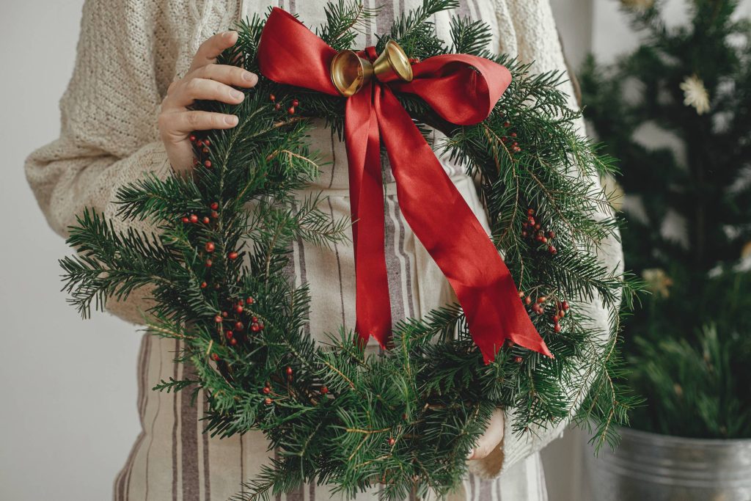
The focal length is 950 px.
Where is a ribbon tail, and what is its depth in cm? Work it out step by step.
Pixel: (454, 237)
Endpoints: (377, 94), (546, 353)
Apparent span = √((546 − 377)² + (353 − 94)²) = 309 px
Real span ≈ 28.2 cm
Depth = focal length × real span ÷ apparent span = 950 × 28.2 ÷ 309 = 86.7 cm
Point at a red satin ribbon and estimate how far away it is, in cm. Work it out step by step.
Pixel: (414, 182)
Endpoints: (276, 7), (499, 347)
Apparent span = √((499 − 276)² + (347 − 7)²) = 407 px
Real span ≈ 36.8 cm
Depth = focal length × real span ÷ apparent span = 950 × 36.8 ÷ 407 = 85.9 cm
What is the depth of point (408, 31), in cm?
87.5
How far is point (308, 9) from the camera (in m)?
0.95
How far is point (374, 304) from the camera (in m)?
0.88
